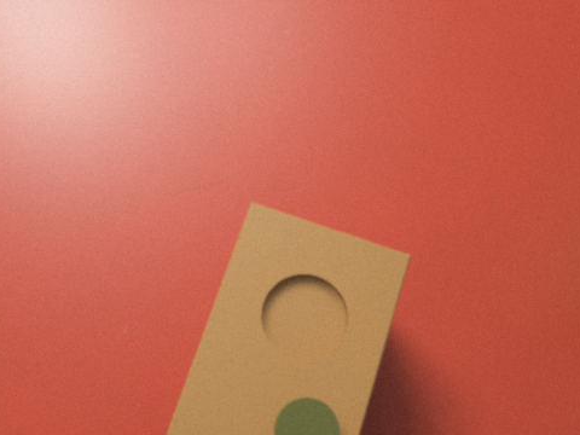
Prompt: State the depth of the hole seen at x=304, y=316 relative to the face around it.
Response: around 0.003 metres

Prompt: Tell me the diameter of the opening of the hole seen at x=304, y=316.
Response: around 0.028 metres

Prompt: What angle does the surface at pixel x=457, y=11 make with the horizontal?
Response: around 0°

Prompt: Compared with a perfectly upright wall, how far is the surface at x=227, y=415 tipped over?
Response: around 90°

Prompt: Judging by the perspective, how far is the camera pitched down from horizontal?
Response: around 73°

